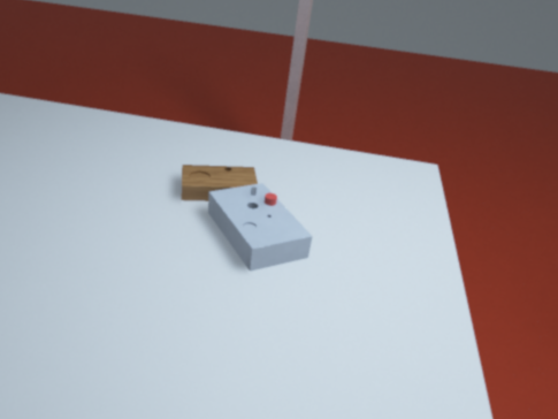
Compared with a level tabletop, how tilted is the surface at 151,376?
About 0°.

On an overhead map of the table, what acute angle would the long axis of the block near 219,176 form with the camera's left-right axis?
About 8°.

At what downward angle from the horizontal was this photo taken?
About 32°.

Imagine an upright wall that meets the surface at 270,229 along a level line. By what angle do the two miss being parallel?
About 90°.

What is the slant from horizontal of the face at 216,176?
About 1°.

